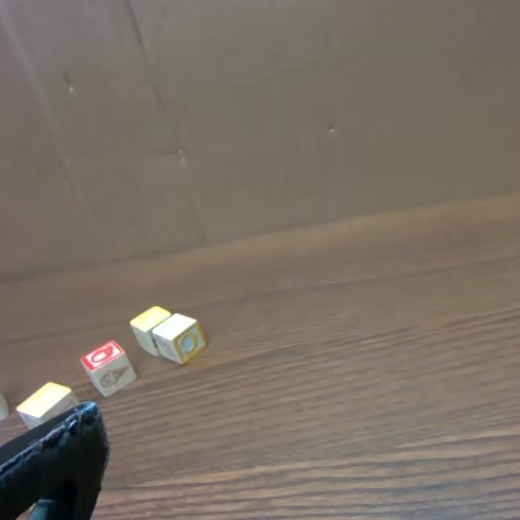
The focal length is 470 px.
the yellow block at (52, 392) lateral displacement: left by 0.219 m
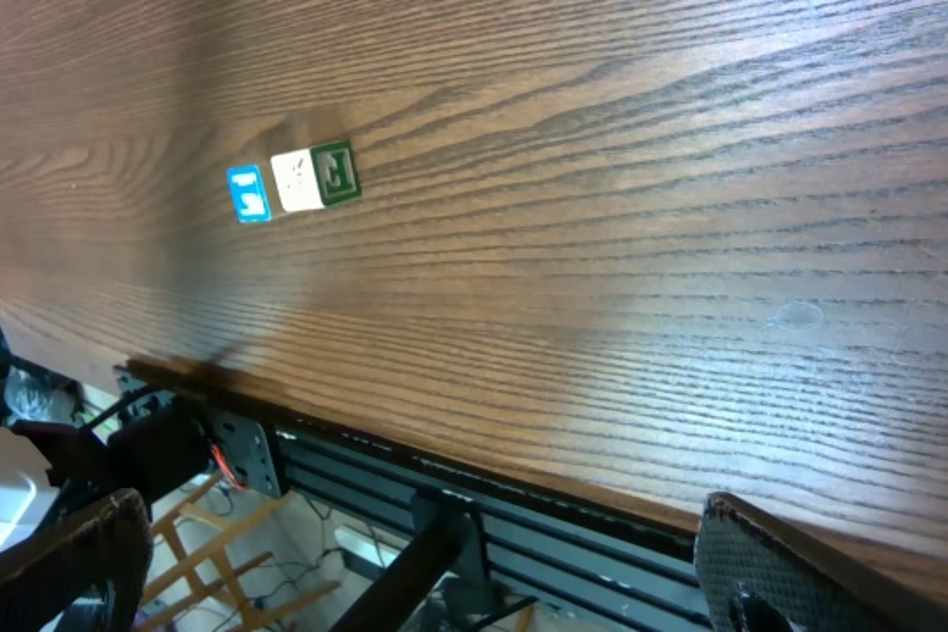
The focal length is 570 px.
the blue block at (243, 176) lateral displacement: left by 0.099 m
